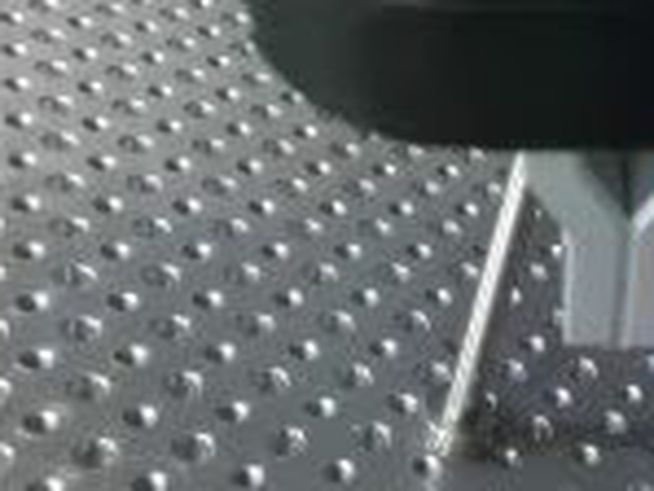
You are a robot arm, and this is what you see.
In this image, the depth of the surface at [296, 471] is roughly 0.291 m.
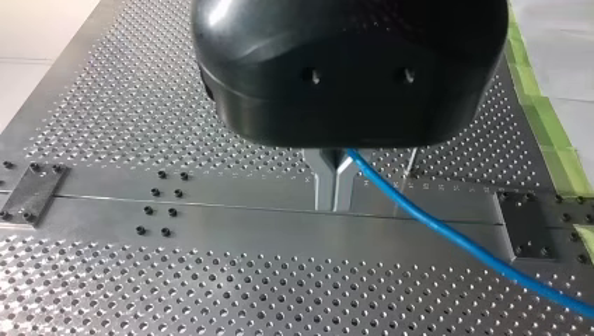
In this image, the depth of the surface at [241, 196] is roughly 0.556 m.
